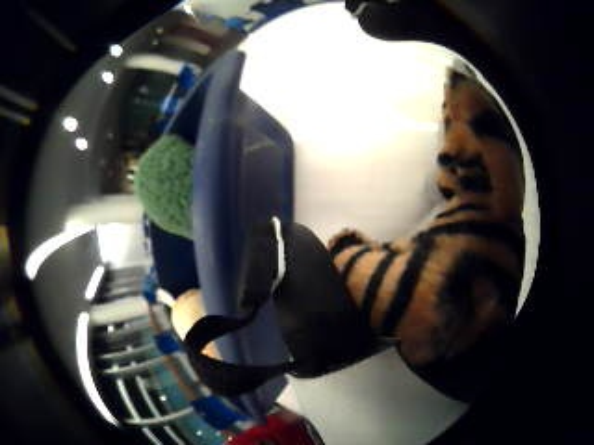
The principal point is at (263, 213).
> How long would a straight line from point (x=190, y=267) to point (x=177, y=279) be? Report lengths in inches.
It comes to 1.3 inches.
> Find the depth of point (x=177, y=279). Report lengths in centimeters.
Depth: 23.5 centimeters.
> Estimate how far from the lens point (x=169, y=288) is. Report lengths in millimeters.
Roughly 220 millimeters.
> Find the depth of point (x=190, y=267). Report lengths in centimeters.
25.5 centimeters or so.
